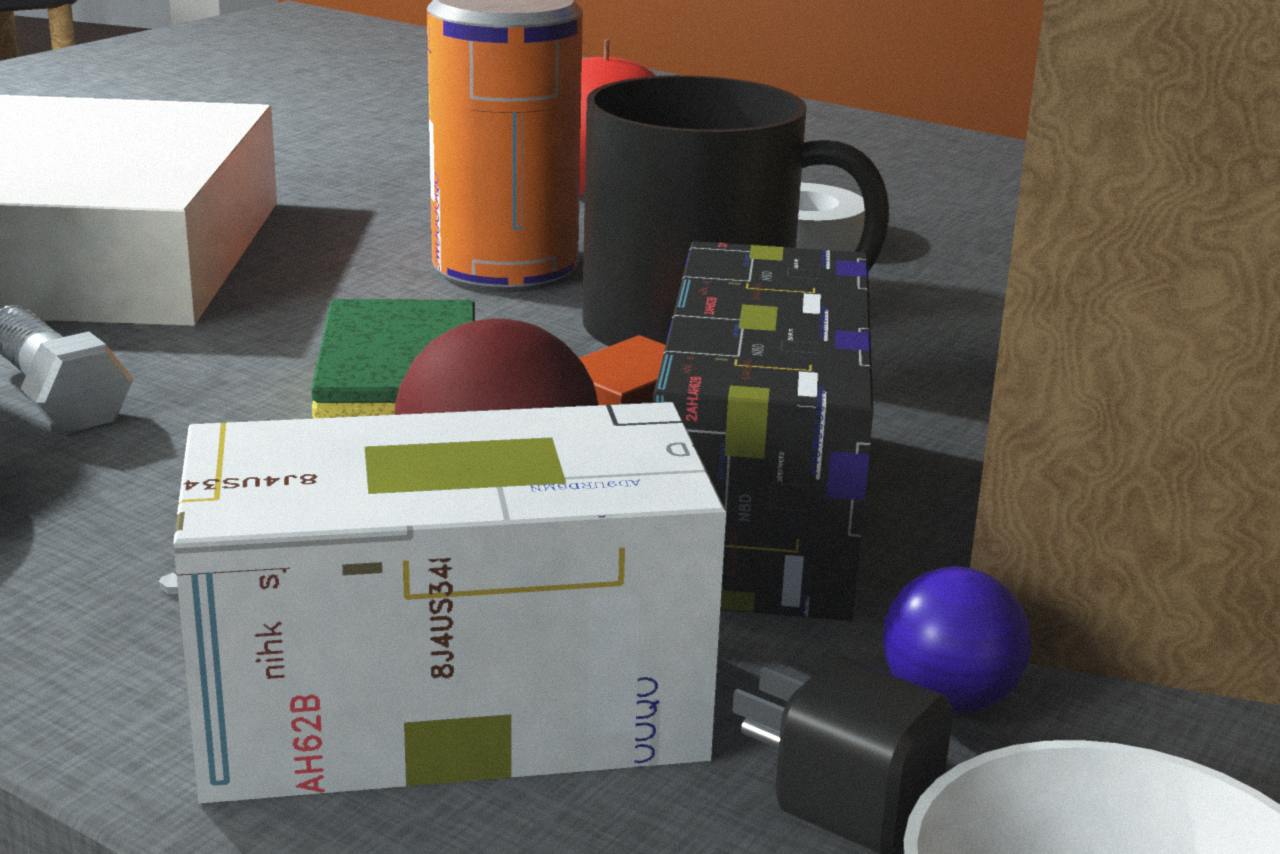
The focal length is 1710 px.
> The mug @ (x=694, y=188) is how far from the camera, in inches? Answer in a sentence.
From where the picture was taken, the mug @ (x=694, y=188) is about 25.9 inches away.
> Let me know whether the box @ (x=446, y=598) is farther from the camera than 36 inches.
nope
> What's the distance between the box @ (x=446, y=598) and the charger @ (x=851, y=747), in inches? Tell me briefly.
Straight-line distance, the box @ (x=446, y=598) to the charger @ (x=851, y=747): 4.0 inches.
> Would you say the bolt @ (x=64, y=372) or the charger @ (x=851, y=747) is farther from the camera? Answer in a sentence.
Of the pair the bolt @ (x=64, y=372) and the charger @ (x=851, y=747), the one farther out is the bolt.
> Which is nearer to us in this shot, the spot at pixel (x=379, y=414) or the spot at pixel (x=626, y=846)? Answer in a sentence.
Between the spot at pixel (x=626, y=846) and the spot at pixel (x=379, y=414), the nearer to the camera turns out to be the spot at pixel (x=626, y=846).
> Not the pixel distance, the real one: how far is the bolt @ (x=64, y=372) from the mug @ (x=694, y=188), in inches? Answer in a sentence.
The real-world distance between the bolt @ (x=64, y=372) and the mug @ (x=694, y=188) is approximately 9.5 inches.
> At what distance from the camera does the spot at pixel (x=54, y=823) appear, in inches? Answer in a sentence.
In this image, the depth of the spot at pixel (x=54, y=823) is roughly 16.6 inches.
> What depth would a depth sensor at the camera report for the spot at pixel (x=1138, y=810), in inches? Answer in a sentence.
The camera sees the spot at pixel (x=1138, y=810) at a depth of 16.3 inches.
